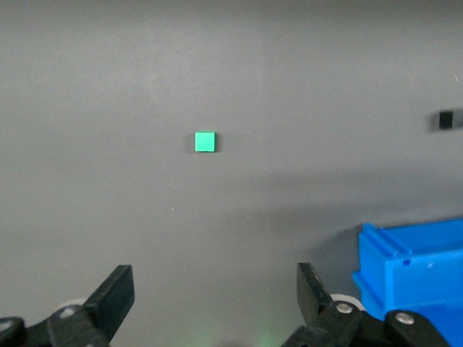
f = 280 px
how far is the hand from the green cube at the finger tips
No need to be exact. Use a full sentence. The green cube sits 392 millimeters from the gripper's fingertips.
